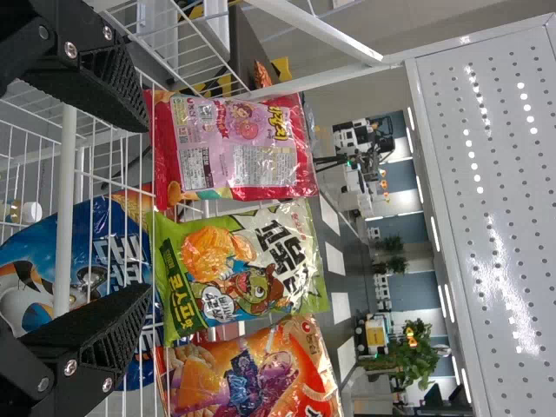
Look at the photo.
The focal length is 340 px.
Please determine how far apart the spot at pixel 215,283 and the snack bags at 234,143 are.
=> Somewhere around 19.5 centimeters.
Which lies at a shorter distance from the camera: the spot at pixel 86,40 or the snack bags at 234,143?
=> The spot at pixel 86,40 is nearer.
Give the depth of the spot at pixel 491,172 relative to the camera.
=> 43.5 centimeters or so.
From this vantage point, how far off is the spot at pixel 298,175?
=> Depth: 51.9 centimeters.
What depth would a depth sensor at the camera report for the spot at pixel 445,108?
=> Somewhere near 46.9 centimeters.
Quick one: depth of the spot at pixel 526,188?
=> Estimated at 41.9 centimeters.
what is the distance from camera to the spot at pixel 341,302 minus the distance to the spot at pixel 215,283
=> The spot at pixel 341,302 sits 526.5 centimeters further back.
